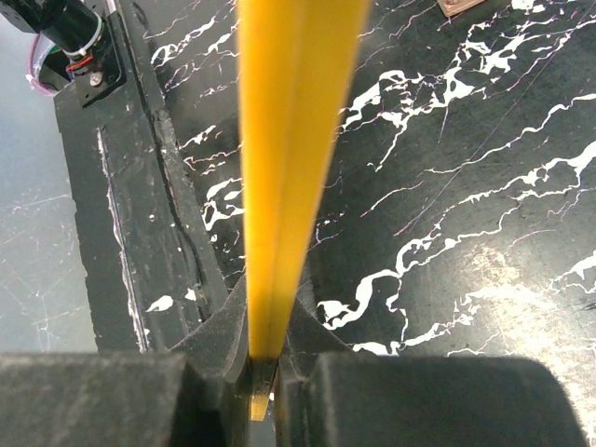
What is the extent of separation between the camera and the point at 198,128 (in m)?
0.408

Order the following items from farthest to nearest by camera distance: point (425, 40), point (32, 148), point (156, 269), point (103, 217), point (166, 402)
point (32, 148)
point (103, 217)
point (156, 269)
point (425, 40)
point (166, 402)

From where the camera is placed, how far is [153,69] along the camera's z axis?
458 mm

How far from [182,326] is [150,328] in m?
0.036

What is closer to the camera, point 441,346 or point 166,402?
point 166,402

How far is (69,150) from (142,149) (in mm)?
116

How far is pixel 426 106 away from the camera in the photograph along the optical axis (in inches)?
12.96

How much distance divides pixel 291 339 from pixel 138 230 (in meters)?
0.355

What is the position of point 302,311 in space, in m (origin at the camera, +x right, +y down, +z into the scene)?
(0.001, 0.022, 0.103)

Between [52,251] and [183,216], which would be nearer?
[183,216]

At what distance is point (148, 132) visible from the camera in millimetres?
432

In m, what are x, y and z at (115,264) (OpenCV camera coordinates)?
(-0.187, 0.041, 0.399)

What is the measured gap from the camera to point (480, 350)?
0.888 feet

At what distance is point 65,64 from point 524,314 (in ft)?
1.922

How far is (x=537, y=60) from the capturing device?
309 millimetres

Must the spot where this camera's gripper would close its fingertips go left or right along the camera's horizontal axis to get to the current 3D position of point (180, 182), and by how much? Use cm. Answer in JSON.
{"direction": "left", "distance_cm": 10.6}

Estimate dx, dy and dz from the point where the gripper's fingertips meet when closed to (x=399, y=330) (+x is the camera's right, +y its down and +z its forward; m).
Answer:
(0.084, 0.055, 0.142)

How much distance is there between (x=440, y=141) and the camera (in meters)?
0.318

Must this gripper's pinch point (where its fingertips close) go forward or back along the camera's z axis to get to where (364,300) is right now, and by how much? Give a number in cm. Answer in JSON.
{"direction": "forward", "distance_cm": 15.6}

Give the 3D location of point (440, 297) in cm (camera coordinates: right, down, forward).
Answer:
(9.8, 5.2, 28.8)

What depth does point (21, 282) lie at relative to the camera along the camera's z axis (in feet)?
1.449

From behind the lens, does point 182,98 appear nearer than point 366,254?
No

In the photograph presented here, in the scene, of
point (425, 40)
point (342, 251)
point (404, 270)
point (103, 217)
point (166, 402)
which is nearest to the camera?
point (166, 402)

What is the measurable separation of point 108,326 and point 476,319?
323mm

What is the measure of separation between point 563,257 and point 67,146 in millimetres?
512

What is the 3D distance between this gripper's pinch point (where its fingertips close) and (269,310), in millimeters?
72

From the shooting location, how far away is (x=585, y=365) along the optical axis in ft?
0.821
